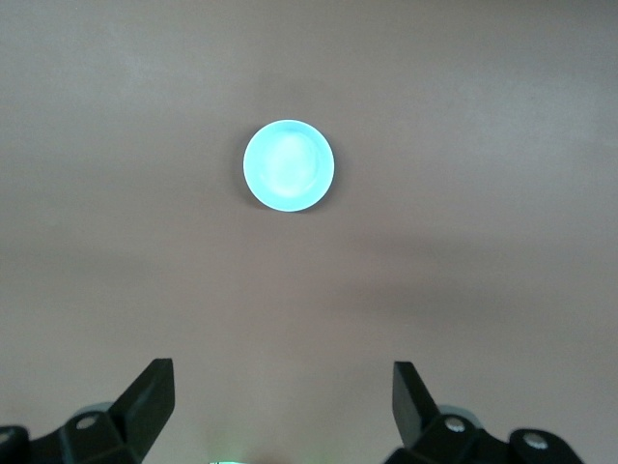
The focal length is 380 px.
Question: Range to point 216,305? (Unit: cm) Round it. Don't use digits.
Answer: Fifty-eight centimetres

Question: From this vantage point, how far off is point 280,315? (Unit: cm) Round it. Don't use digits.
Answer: Fifty-nine centimetres

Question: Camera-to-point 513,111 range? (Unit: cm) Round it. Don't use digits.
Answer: Fifty-three centimetres

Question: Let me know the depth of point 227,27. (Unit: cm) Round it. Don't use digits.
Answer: Forty-nine centimetres

